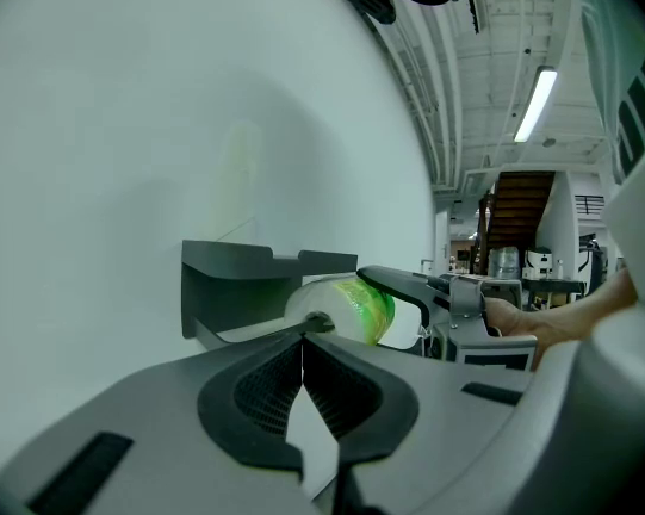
the holder at (241,275) z distance from camera (cm): 9.5
closer: the point at (292,147) or the point at (286,340): point at (286,340)
nearer to lens (the point at (410,218) / the point at (327,91)): point at (327,91)
camera proximity the point at (447,216) vs the point at (235,302): point at (235,302)
the point at (286,268) camera distance (cm): 12.2
measured distance the point at (286,268) to the holder at (241,275) (cm): 3.4
